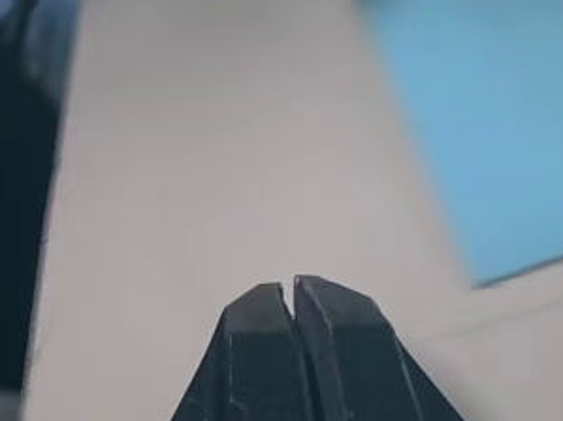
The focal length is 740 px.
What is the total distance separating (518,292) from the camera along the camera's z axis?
0.102m

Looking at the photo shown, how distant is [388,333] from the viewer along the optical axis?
0.077m

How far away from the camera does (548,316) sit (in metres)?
0.099

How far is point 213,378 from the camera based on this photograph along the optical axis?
0.237ft

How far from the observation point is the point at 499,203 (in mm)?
110
